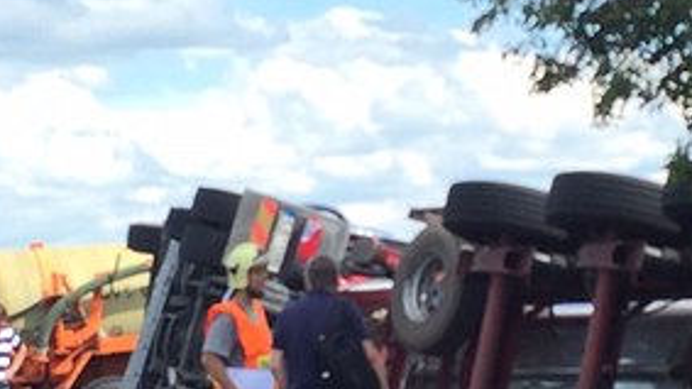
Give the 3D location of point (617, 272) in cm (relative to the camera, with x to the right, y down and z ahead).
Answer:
(159, 46, 1403)

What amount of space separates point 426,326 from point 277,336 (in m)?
3.03

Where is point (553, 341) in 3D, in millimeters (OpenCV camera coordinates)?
(1369, 966, 15812)

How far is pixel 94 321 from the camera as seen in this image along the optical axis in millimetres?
24879

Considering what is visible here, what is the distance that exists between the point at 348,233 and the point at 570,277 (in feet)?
12.8

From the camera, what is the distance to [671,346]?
14425 millimetres

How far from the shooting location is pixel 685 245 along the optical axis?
13832 millimetres

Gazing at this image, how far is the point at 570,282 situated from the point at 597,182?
1.95m

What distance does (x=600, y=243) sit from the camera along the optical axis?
1408 cm

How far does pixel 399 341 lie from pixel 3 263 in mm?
12596

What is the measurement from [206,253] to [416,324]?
3506mm

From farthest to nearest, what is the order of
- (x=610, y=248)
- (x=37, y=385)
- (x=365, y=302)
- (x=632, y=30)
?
(x=37, y=385) > (x=365, y=302) > (x=610, y=248) > (x=632, y=30)

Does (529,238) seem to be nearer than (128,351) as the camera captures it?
Yes

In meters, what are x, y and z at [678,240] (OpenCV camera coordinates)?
(1.92, 0.27, 13.86)

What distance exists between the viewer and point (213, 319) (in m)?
13.5

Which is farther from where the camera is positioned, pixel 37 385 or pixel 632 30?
pixel 37 385

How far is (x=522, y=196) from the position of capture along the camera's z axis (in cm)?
1501

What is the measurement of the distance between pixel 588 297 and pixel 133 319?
10109mm

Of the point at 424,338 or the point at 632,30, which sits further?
the point at 424,338

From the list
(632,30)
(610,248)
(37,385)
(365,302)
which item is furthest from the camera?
(37,385)

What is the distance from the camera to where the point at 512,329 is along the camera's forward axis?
1516cm

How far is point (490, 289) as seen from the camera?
15320mm

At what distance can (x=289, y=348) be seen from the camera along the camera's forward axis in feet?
43.0
